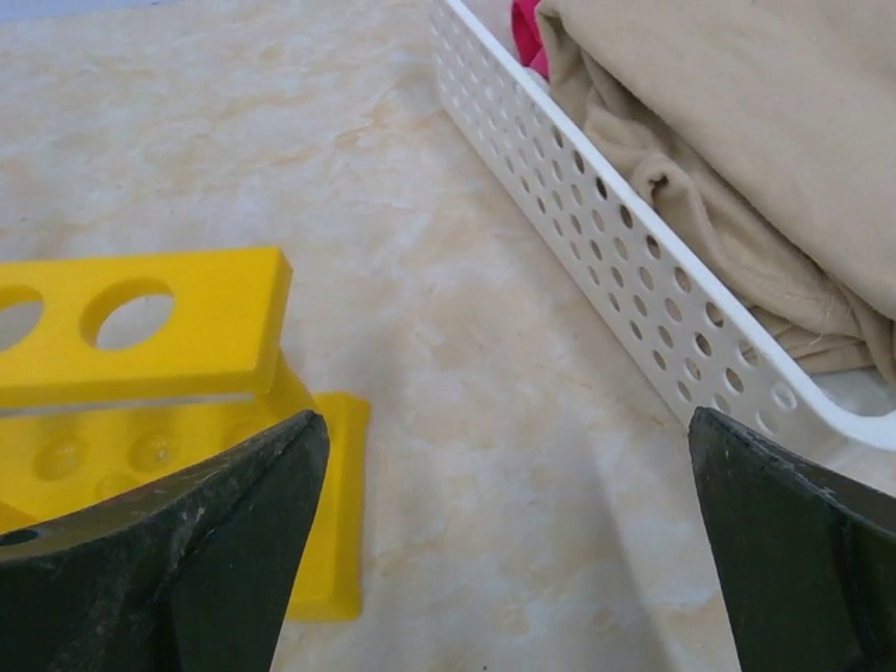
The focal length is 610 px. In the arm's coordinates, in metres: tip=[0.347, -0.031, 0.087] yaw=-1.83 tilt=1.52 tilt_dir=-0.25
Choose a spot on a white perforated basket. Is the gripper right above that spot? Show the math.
White perforated basket: pixel (633, 268)
Going straight down, the gripper lands at: (516, 530)
Error right in the picture: about 0.040 m
Error up in the picture: about 0.068 m
Picture right, in the arm's axes = (cos(yaw), sin(yaw)) = (cos(-1.83), sin(-1.83)) = (-0.256, -0.967)
Picture up, in the arm's axes = (-sin(yaw), cos(yaw)) = (0.967, -0.256)
Move = error right * picture right + error up * picture up = 0.040 * (-0.256, -0.967) + 0.068 * (0.967, -0.256) = (0.056, -0.056) m
New position = tip + move = (0.347, -0.031) + (0.056, -0.056) = (0.403, -0.087) m
Length of the move = sqrt(0.056^2 + (-0.056)^2) = 0.079 m
Lined up (within 0.02 m)? 0.079 >= 0.02, so no
